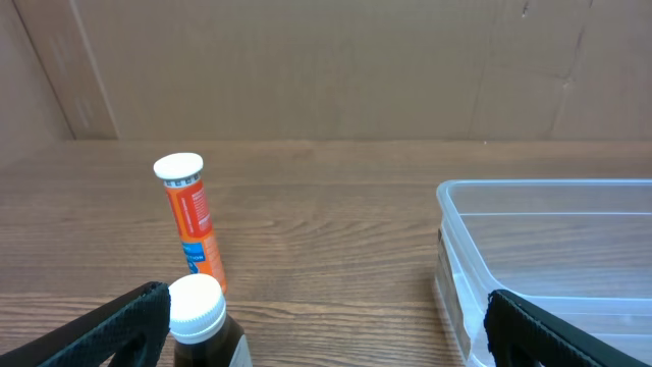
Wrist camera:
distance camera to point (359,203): 43.4 centimetres.
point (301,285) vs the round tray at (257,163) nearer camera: No round tray visible.
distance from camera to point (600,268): 32.7 centimetres.
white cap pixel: (199,321)
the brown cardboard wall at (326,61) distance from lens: 55.0 centimetres.
